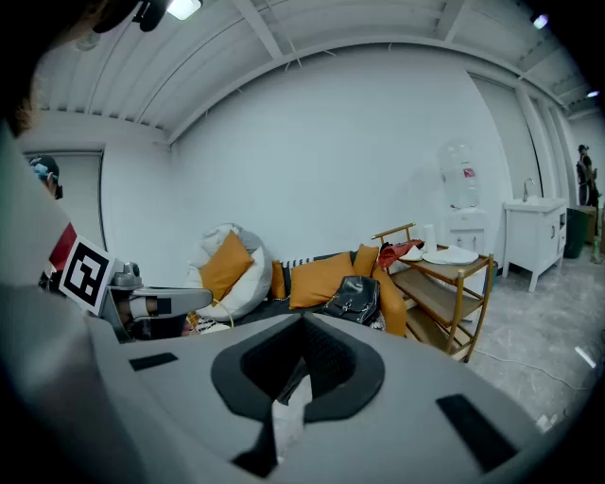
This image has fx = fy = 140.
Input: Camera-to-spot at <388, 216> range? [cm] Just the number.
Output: 104.6
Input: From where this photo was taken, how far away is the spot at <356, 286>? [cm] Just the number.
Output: 80.3
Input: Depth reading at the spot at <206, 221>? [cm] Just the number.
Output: 147.0
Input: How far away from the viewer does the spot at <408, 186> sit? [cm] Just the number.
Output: 96.0
